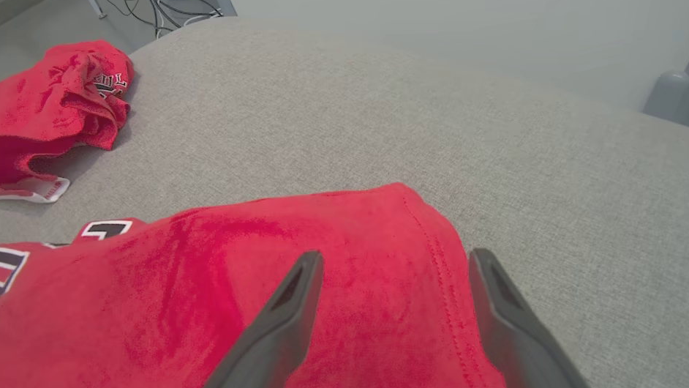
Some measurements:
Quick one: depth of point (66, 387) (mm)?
Approximately 121 mm.
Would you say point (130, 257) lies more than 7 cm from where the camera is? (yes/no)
Yes.
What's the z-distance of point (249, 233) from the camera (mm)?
Its depth is about 155 mm.
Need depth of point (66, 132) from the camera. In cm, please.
The depth is 30.5 cm.
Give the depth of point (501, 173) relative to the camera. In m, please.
0.218 m or so.
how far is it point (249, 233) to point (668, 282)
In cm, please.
roughly 19.7 cm
